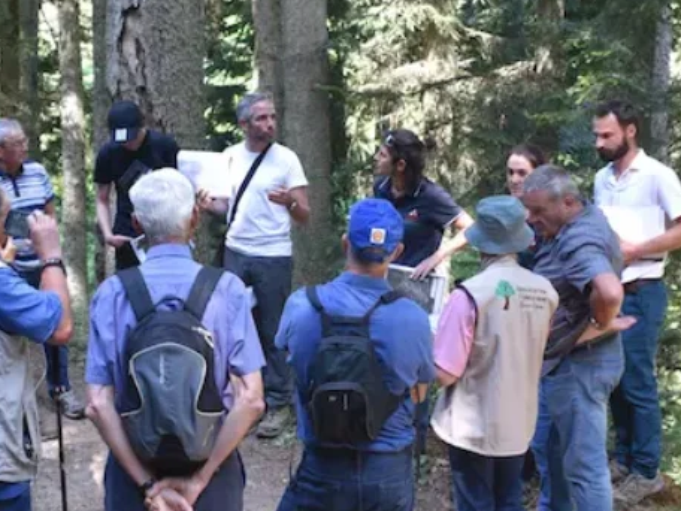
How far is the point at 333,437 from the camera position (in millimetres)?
4412

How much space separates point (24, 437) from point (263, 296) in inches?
156

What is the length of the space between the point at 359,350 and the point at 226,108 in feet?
47.8

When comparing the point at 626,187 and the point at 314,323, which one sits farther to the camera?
the point at 626,187

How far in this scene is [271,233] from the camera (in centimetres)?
812

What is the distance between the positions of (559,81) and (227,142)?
7065 millimetres

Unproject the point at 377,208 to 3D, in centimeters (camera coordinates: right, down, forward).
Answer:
(13, -18, 455)

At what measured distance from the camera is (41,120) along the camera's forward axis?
19.4m

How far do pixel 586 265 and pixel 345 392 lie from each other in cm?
226

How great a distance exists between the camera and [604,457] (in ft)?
21.1

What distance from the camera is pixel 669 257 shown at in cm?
1329

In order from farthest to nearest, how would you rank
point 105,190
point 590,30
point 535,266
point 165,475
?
point 590,30 > point 105,190 > point 535,266 > point 165,475

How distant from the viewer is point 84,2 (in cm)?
2594

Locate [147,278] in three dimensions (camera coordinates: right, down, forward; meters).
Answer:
(-0.67, 0.08, 4.02)

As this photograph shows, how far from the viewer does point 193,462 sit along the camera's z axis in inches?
156

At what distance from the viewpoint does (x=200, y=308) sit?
398 cm

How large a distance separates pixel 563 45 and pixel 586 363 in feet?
22.3

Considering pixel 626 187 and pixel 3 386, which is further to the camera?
pixel 626 187

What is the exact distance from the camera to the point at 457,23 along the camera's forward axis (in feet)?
46.9

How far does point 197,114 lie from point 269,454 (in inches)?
97.7

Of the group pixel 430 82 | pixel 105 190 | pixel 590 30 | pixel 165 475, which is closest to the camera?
pixel 165 475

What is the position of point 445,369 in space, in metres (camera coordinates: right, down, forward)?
(0.47, 0.52, 5.51)

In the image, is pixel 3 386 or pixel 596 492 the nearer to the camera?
pixel 3 386
